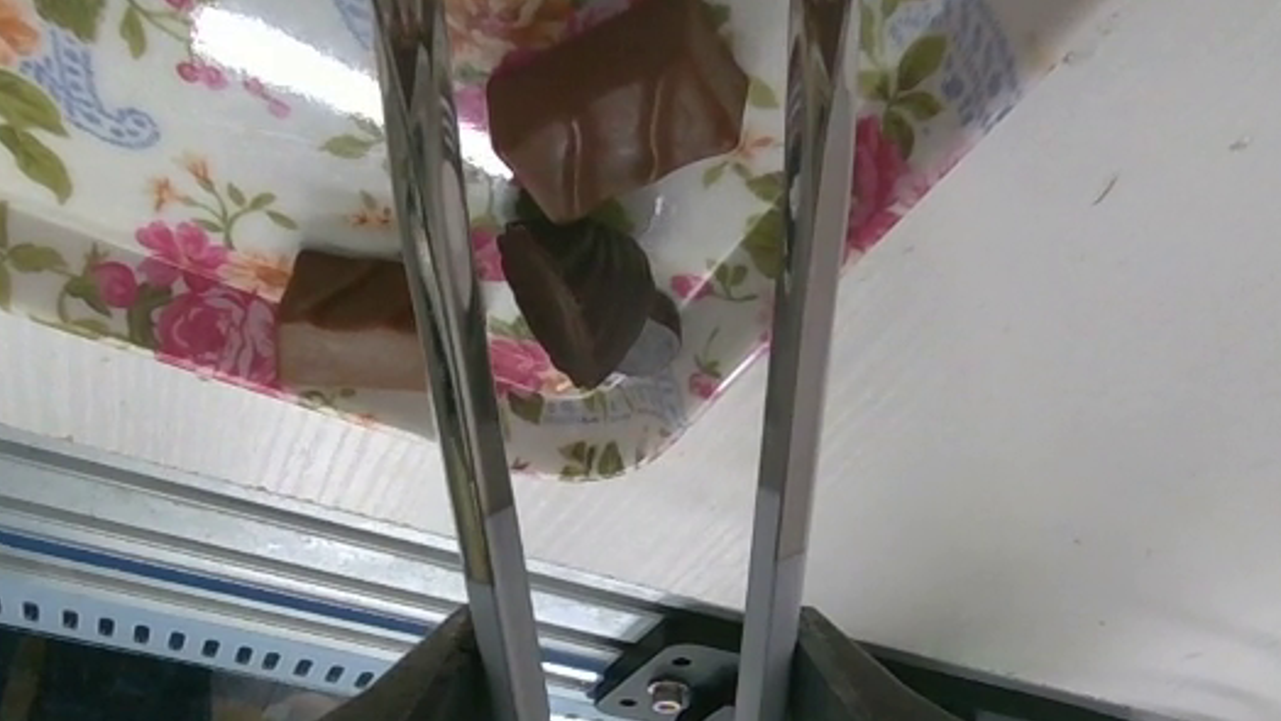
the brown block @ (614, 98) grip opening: 2.3 cm
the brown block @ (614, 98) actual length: 3.7 cm
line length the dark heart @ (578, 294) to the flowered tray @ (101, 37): 8.0 cm
